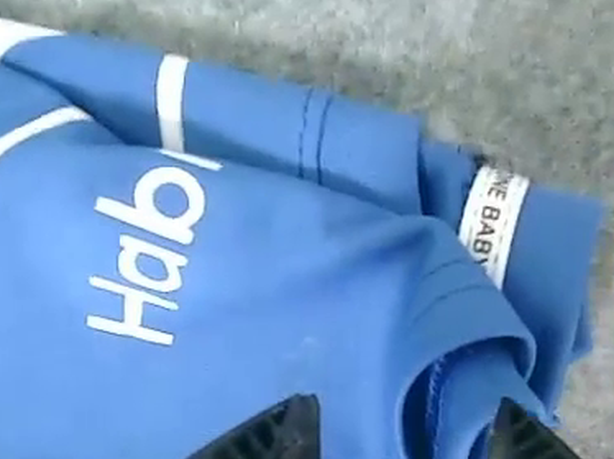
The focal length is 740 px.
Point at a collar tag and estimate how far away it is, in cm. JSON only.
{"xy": [496, 218], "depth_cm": 16.3}
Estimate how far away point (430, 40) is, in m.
0.17
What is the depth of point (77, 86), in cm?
15.4
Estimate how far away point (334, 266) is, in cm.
15.0
